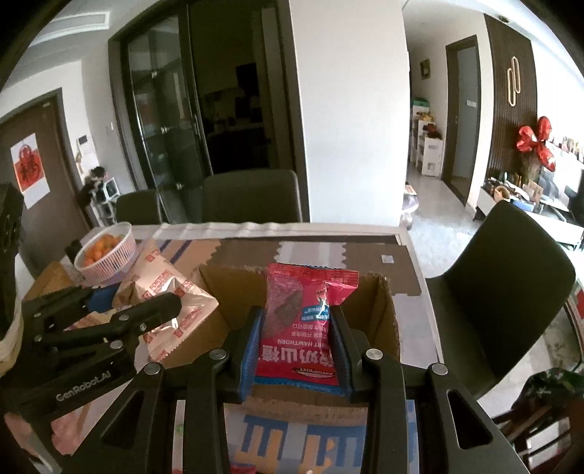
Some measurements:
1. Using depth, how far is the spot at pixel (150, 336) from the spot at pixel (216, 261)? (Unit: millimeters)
406mm
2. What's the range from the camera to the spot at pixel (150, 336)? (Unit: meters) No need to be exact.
0.14m
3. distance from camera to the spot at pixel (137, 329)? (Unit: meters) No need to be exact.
0.10m
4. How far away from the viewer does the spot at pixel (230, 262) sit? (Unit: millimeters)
520mm
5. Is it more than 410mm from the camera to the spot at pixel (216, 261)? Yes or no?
Yes
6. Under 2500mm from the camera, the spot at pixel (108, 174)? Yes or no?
Yes
